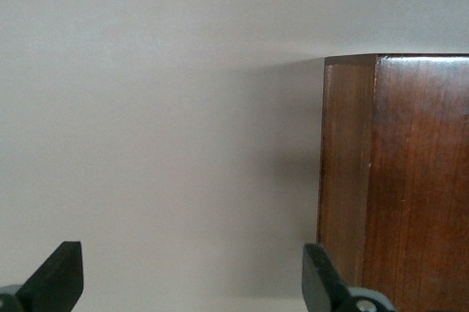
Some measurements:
What is the forward (approach-axis) distance from the jaw tips to the box seen at (425,195)? [inches]
=> About 8.8 in along the axis.
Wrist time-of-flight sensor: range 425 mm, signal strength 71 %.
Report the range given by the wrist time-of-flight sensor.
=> 425 mm
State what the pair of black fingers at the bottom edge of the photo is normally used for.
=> They are normally used for gripping and holding objects.
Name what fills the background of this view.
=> A plain, pale wall
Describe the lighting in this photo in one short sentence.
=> The lighting is soft and fairly dim, with a gentle shadow on the wall and a bright glare on the top edge of the wood.
